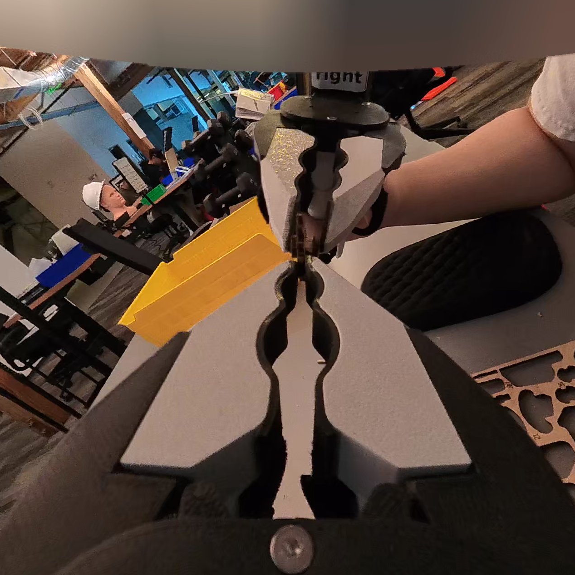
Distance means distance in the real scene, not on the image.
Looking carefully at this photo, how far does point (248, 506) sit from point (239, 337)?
255 mm

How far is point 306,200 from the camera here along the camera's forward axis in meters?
0.250

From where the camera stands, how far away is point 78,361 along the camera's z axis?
227.5 cm

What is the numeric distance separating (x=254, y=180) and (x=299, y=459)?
3.339 feet

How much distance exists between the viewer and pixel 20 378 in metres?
2.083

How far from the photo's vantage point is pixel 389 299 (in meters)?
0.359

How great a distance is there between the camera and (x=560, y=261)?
28.2 centimetres

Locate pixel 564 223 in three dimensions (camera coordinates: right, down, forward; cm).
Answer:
(25.0, -5.7, 31.8)

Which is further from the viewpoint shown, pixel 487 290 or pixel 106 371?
pixel 106 371

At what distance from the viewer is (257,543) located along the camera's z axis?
50 millimetres

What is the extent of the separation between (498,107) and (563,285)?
2.718 m

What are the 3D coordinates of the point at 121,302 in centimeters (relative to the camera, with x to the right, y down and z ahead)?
(-214.6, 20.2, 488.2)

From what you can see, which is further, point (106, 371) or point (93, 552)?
point (106, 371)

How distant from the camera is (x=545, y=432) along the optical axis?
0.207 meters

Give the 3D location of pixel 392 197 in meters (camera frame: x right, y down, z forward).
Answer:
(0.106, -0.089, 0.360)

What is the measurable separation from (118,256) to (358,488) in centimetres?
132.3

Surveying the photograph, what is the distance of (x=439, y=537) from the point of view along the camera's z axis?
0.050 m

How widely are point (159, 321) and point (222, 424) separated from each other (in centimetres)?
54.8

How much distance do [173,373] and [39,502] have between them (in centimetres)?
3.1

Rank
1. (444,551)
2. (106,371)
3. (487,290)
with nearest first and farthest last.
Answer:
(444,551) < (487,290) < (106,371)

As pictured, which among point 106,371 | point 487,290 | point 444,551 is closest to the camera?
point 444,551

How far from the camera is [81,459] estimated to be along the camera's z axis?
6.7cm

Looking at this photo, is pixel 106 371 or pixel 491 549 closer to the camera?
pixel 491 549
